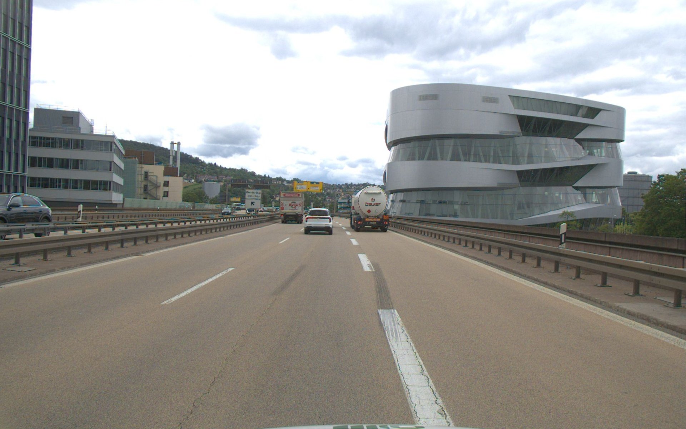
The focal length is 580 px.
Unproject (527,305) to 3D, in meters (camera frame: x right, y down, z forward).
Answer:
(3.05, 1.53, 9.82)

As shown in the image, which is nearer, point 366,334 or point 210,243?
point 366,334

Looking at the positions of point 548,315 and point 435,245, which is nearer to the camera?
point 548,315

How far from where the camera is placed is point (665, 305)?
31.2ft

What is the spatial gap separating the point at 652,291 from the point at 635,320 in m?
3.06

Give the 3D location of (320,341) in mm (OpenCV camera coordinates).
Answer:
(-336, 1497, 6934)

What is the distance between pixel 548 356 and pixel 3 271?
11.7 m

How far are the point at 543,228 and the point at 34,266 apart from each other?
14546 mm

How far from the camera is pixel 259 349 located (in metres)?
6.50

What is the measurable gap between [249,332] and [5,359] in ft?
8.81

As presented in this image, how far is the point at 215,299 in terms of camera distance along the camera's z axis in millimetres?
10136

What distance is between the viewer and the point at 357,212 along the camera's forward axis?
166ft

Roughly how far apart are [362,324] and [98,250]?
1371cm

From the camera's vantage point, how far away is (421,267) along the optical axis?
16270 millimetres

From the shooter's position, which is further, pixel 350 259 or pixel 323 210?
pixel 323 210

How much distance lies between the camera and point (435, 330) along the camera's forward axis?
7669 millimetres

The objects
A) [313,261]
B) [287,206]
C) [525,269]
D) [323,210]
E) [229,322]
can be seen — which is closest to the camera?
[229,322]

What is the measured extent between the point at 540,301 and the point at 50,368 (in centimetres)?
782

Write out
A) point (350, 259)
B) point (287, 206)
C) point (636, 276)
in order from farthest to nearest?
point (287, 206)
point (350, 259)
point (636, 276)

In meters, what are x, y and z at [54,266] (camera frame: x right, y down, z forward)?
(-7.36, 1.31, 14.46)

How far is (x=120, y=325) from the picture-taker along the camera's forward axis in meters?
7.72

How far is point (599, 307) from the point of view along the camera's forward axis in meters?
9.79

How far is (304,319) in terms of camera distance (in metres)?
8.38
